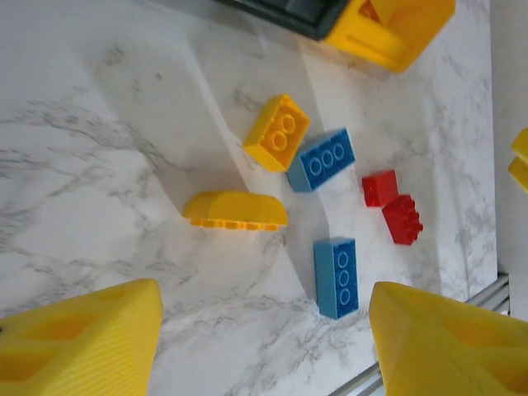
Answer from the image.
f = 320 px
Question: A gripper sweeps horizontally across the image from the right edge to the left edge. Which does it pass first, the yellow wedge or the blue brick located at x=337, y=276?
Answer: The blue brick.

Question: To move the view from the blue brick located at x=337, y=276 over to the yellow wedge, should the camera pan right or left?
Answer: Left.

